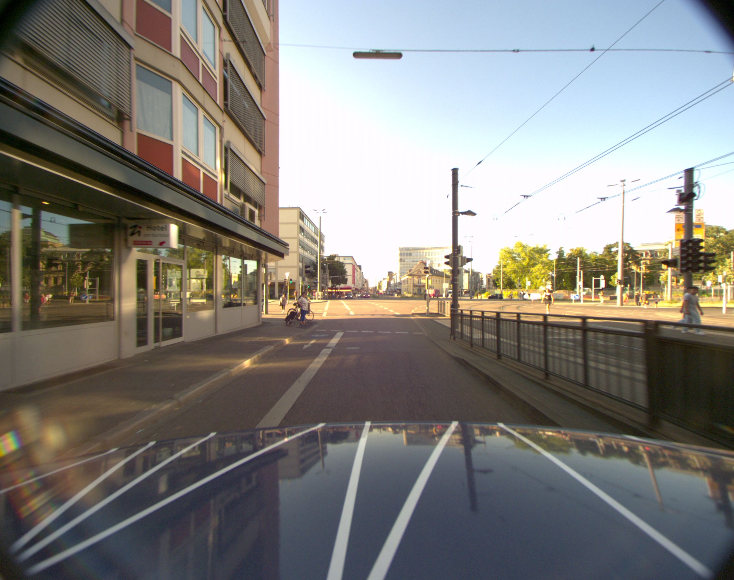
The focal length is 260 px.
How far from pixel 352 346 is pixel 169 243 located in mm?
5390

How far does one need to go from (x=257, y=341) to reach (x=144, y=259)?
381 cm

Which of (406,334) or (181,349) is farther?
(406,334)

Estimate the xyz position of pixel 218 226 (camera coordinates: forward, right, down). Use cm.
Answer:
(684, -398, -176)

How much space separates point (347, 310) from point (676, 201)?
1978 cm

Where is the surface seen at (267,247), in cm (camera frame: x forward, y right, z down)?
(1002, -393, -177)

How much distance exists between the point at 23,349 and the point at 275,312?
18609 millimetres

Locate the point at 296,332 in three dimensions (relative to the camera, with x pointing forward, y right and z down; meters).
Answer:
(11.07, -3.11, 1.71)

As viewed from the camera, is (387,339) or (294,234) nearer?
(387,339)

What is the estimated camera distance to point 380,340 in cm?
908

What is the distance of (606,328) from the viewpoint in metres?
12.3

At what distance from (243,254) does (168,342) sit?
3.80 m

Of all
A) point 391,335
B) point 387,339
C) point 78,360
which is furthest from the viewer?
point 391,335

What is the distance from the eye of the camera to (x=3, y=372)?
369 cm

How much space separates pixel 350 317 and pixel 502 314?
1182 centimetres

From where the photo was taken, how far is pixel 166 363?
18.8ft

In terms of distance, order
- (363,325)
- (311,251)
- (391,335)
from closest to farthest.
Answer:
(391,335)
(363,325)
(311,251)

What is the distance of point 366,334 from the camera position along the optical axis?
10376 millimetres

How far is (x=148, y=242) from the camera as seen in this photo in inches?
208

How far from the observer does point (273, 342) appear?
828cm

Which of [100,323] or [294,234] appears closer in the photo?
[100,323]

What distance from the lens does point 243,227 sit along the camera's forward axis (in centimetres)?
827

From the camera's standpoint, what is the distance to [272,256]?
11115 mm
